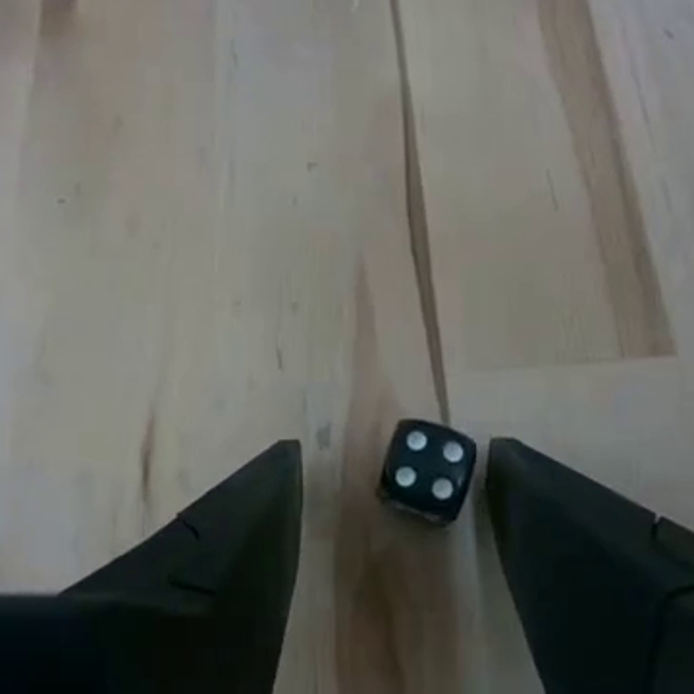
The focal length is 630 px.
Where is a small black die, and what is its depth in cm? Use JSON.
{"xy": [428, 461], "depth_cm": 10.2}
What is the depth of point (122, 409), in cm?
11.9
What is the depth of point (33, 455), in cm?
11.7
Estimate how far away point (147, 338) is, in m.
0.123
